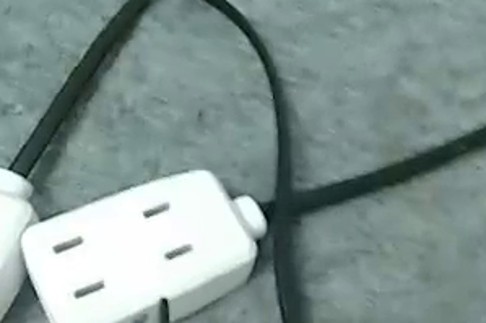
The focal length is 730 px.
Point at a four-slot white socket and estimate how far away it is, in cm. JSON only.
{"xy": [169, 237], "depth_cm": 16.8}
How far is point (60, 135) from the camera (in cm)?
20.3
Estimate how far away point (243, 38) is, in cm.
22.1
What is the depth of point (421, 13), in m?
0.23
